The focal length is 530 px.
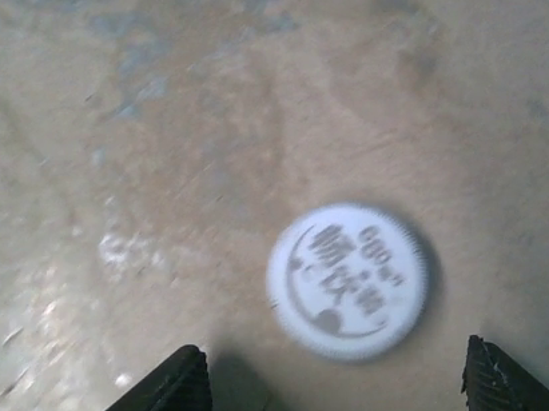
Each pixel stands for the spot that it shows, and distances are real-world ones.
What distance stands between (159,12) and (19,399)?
0.291 ft

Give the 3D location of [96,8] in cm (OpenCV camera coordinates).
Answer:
(-4.3, -4.8, 13.0)

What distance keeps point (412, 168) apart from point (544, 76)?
0.129 feet

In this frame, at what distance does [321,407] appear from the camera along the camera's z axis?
0.324ft

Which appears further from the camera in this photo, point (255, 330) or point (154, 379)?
point (255, 330)

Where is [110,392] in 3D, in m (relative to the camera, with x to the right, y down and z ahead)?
(-0.031, 0.035, 0.103)

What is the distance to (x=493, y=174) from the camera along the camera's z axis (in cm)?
10.9

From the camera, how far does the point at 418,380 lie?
0.098 m

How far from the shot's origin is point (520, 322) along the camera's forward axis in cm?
9.9

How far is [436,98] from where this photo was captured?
0.378ft

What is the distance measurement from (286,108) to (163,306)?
0.049m

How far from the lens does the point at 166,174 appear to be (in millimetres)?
115

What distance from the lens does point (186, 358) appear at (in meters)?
0.088

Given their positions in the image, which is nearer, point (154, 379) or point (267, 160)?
point (154, 379)

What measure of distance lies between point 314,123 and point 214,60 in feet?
0.093

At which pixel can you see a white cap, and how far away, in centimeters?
(347, 280), 10.5 centimeters

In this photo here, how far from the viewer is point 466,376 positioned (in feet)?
0.309
